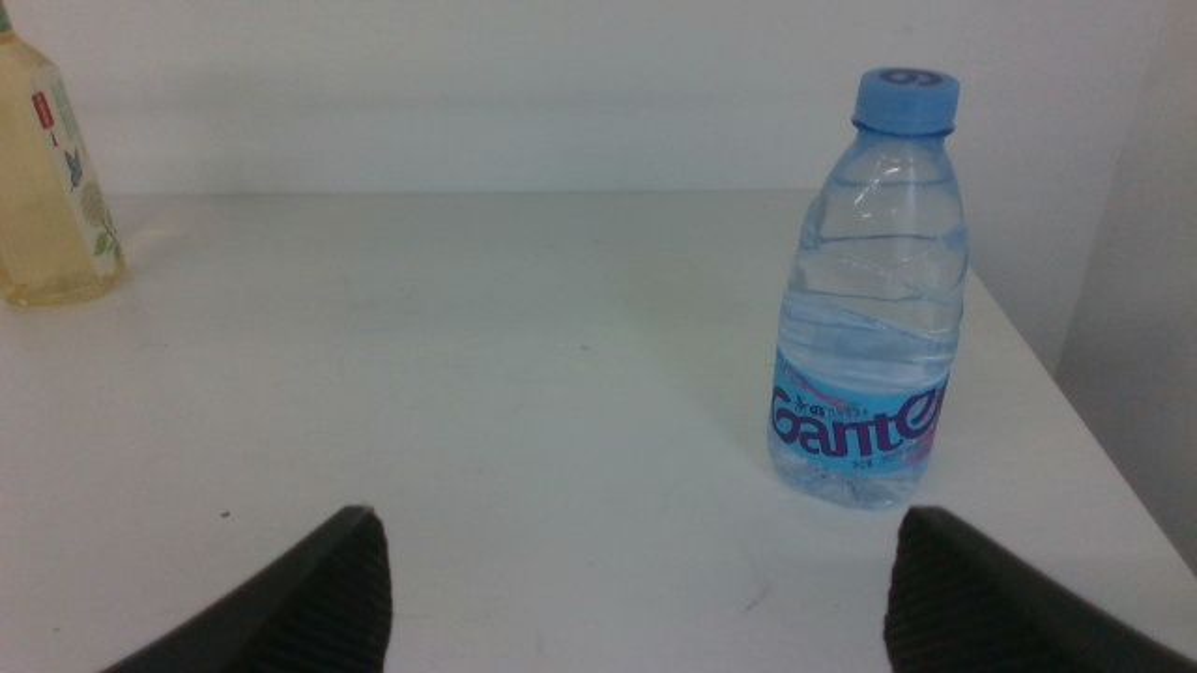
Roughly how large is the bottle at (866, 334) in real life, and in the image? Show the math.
Real span ≈ 16.6 cm
Edge pixels: (833, 501), (920, 70)
Apparent span = √((920 - 833)² + (501 - 70)²) = 440 px
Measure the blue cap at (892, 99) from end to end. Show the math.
Real span ≈ 2.9 cm
Edge pixels: (858, 95), (954, 107)
Apparent span = √((954 - 858)² + (107 - 95)²) = 97 px
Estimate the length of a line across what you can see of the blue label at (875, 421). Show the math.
Real span ≈ 6.0 cm
Edge pixels: (773, 406), (934, 430)
Apparent span = √((934 - 773)² + (430 - 406)²) = 163 px
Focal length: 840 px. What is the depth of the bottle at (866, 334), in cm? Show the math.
Distance = focal length × real span / apparent span = 840 × 16.6 / 440 = 31.7 cm
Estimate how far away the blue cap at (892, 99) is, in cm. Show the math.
Distance = focal length × real span / apparent span = 840 × 2.9 / 97 = 25.1 cm
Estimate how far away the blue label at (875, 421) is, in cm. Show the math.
Distance = focal length × real span / apparent span = 840 × 6.0 / 163 = 30.9 cm
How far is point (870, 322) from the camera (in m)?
0.296
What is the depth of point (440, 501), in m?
0.350
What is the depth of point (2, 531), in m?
0.336
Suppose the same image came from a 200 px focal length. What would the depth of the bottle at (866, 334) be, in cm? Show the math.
Distance = focal length × real span / apparent span = 200 × 16.6 / 440 = 7.5 cm
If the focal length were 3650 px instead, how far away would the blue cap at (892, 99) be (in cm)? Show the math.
Distance = focal length × real span / apparent span = 3650 × 2.9 / 97 = 109.1 cm
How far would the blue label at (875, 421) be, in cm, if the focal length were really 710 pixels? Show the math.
Distance = focal length × real span / apparent span = 710 × 6.0 / 163 = 26.1 cm
